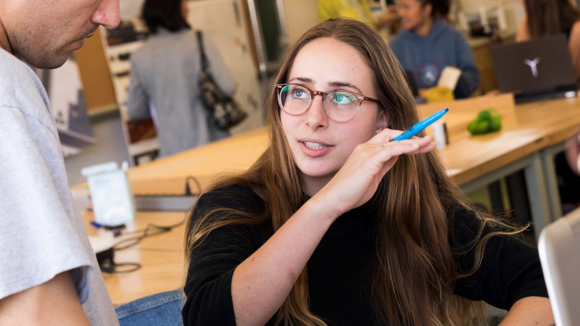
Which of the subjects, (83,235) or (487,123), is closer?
(83,235)

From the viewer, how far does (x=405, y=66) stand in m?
5.34

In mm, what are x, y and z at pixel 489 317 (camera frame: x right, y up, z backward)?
(466, -360, -2205)

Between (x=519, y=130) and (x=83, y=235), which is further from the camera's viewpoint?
(x=519, y=130)

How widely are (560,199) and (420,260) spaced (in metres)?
2.75

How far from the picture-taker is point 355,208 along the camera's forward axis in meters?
1.73

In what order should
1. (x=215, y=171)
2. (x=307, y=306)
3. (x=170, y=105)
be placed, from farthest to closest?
1. (x=170, y=105)
2. (x=215, y=171)
3. (x=307, y=306)

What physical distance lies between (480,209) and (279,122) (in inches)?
18.0

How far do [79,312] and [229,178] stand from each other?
0.77 metres

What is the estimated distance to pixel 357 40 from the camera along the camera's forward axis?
1761 mm

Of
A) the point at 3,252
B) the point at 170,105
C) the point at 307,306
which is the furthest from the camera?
the point at 170,105

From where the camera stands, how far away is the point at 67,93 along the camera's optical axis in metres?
5.60

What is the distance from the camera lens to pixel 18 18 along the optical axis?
119 centimetres

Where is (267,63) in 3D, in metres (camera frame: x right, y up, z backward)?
(-0.16, 0.73, -7.00)

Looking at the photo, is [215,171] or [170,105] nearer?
[215,171]

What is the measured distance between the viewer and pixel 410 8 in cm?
523

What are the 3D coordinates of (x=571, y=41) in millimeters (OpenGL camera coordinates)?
(1444, 621, -4818)

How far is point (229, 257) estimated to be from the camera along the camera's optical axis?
1.57 meters

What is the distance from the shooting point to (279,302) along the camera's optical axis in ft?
4.70

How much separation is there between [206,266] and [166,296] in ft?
1.97

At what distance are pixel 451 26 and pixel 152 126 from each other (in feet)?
6.43

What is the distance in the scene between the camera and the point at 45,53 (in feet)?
4.09

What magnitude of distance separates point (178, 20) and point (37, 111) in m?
4.10
